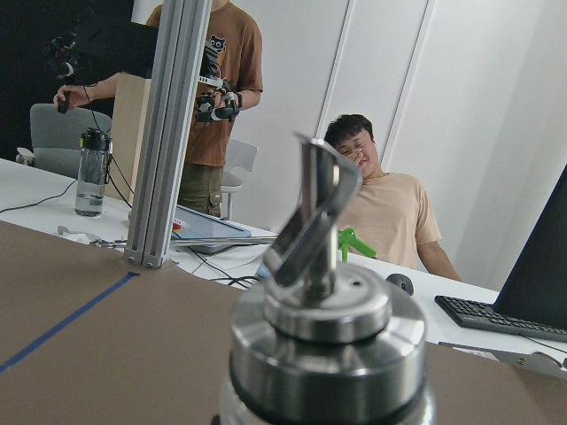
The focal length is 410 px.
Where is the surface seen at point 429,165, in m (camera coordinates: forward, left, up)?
(2.442, -0.862, 0.274)

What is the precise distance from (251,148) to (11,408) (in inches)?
78.32

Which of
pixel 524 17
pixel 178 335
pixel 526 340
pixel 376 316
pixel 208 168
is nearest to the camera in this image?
pixel 376 316

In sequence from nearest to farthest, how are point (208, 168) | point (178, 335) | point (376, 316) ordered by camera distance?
1. point (376, 316)
2. point (178, 335)
3. point (208, 168)

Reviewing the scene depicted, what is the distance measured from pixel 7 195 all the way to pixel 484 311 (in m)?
1.326

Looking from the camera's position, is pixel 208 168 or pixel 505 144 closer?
pixel 208 168

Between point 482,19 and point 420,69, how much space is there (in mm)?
408

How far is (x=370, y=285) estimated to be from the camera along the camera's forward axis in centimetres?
17.2

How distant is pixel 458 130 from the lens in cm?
238.3

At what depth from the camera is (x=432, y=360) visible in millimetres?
598

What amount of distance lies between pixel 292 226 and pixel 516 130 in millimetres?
2589

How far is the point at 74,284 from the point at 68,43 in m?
1.084

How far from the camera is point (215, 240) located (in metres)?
1.035

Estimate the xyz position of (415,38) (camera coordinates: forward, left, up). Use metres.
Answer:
(2.314, -0.737, 0.977)

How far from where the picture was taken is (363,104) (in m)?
2.426

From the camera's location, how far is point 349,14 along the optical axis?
233.2 centimetres

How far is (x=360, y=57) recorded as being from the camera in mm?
2374

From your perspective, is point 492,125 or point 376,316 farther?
point 492,125

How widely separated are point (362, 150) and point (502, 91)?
121.7cm

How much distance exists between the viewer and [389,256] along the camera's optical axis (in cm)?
159.0

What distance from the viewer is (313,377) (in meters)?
0.146

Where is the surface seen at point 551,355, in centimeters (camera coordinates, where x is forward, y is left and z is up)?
(94.0, -61.5, -33.3)
